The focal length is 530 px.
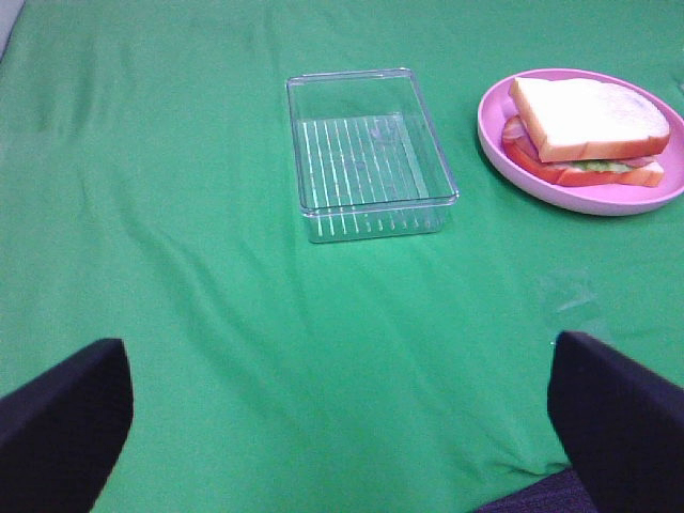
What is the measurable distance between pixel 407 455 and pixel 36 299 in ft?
1.010

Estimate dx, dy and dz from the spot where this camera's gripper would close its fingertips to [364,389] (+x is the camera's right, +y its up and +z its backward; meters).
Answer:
(0.018, -0.080, -0.256)

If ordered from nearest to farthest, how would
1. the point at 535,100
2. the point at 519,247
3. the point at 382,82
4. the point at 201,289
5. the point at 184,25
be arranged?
the point at 201,289 < the point at 519,247 < the point at 535,100 < the point at 382,82 < the point at 184,25

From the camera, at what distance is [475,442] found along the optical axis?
0.354 metres

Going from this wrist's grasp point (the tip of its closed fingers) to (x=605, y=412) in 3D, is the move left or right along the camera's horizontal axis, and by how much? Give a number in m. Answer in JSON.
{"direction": "right", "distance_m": 0.050}

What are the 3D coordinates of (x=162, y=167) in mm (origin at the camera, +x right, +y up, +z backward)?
(-175, 65, -523)

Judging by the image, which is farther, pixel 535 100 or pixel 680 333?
pixel 535 100

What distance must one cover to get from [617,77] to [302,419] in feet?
1.793

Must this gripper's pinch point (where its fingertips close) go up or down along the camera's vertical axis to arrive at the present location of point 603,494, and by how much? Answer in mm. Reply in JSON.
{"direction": "down", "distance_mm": 18}

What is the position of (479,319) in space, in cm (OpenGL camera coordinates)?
(11.0, -6.8, -41.7)

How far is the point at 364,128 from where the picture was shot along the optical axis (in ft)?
1.858

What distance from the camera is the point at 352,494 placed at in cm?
33.3

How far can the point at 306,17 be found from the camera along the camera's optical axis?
71.8 centimetres

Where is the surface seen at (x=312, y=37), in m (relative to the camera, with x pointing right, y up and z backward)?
(-0.035, 0.253, -0.685)

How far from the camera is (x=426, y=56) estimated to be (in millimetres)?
662

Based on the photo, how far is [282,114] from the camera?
581 millimetres

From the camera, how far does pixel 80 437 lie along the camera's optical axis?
9.9cm

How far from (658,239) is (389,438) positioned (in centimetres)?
30.6

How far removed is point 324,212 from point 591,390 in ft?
1.085

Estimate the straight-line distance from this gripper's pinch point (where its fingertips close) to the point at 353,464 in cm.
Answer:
25.3

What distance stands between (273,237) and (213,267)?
0.058 metres

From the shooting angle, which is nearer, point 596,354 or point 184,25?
point 596,354

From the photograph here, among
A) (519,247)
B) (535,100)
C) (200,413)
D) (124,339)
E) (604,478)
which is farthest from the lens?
(535,100)

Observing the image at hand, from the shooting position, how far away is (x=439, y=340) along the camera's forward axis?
0.403m

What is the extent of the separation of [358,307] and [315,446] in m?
0.112

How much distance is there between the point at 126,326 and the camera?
0.407m

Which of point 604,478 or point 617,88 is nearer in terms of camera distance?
point 604,478
